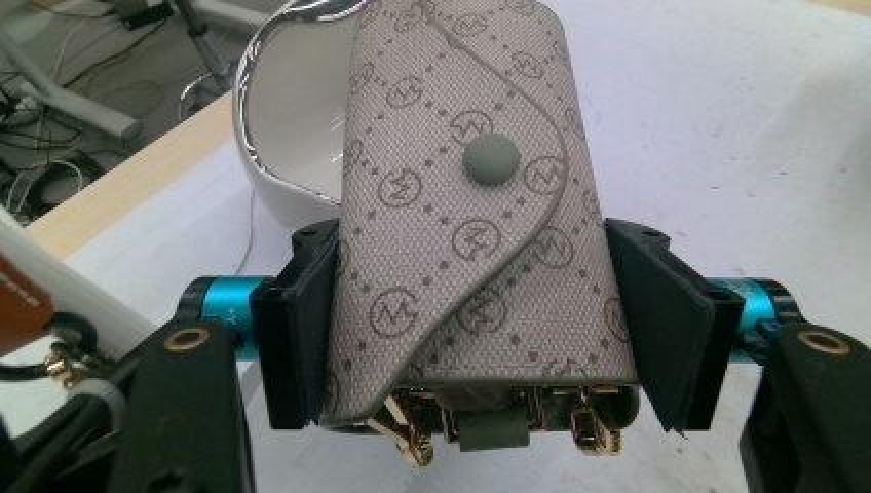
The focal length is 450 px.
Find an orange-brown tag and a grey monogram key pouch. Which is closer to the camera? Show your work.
Orange-brown tag: pixel (25, 302), depth ≈ 12.0 cm
Grey monogram key pouch: pixel (475, 302), depth ≈ 6.7 cm
Comparison: 6.7 < 12.0
Answer: grey monogram key pouch
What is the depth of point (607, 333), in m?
0.070
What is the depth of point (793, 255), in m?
0.229
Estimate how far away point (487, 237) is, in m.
0.068
